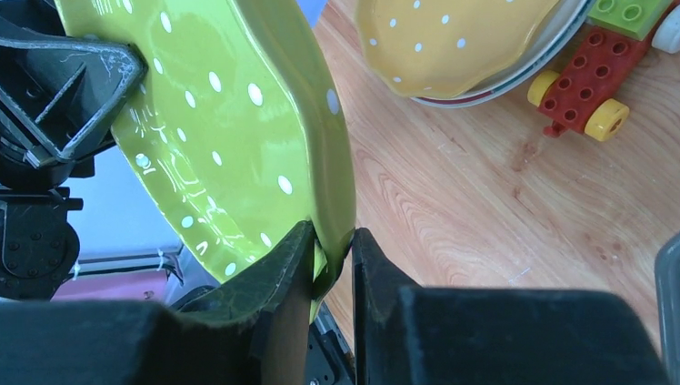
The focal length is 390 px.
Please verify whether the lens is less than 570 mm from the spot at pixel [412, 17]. Yes.
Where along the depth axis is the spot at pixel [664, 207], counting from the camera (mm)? 245 mm.
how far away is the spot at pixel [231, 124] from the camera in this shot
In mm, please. 167 mm.
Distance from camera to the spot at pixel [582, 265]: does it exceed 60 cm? No.
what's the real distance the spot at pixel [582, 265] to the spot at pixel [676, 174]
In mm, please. 84 mm.
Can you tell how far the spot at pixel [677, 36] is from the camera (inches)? 8.8 in.
